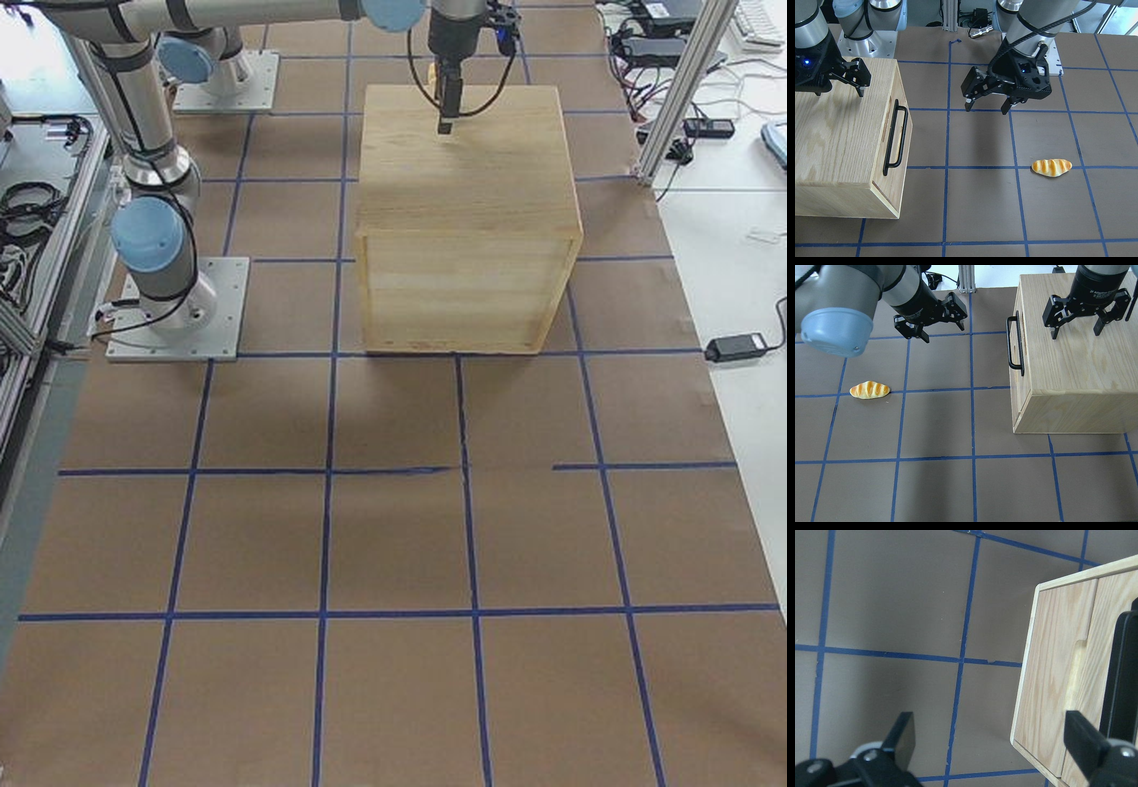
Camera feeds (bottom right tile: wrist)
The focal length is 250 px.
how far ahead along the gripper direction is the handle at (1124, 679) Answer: 11.5 centimetres
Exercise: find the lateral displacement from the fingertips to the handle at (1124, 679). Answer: 15.2 centimetres right
